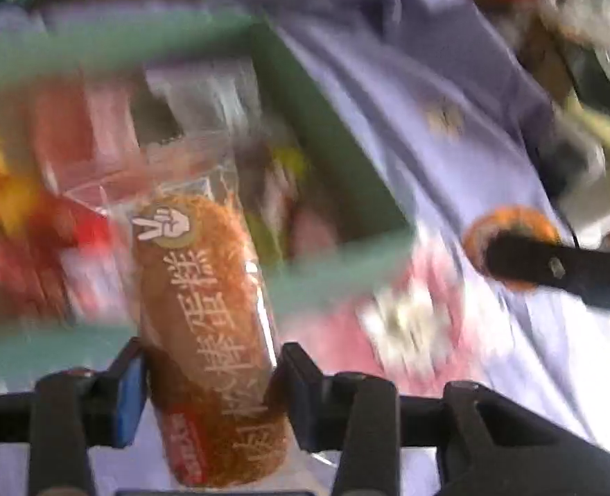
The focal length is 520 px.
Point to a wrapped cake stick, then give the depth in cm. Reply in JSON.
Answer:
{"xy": [206, 337], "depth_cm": 13.6}

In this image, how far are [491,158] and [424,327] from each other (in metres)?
0.211

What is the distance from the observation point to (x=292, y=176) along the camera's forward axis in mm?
335

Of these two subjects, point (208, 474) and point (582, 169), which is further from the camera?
point (582, 169)

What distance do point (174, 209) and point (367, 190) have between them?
20.1 cm

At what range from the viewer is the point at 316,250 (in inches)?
12.62

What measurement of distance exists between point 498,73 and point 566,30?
0.212m

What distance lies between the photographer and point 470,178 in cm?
42.9

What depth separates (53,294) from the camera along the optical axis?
0.253m

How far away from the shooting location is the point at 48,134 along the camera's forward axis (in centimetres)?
30.3

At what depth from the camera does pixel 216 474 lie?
130 mm

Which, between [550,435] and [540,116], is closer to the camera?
[550,435]

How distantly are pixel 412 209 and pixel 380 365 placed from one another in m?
0.135

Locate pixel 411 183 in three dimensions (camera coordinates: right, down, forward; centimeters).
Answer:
(8.5, -5.0, 40.1)

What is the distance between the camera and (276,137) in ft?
1.205

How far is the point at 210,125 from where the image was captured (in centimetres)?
34.5

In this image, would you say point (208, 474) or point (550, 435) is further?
point (208, 474)

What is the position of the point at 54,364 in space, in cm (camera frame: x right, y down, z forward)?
(-12.3, 6.0, 23.1)
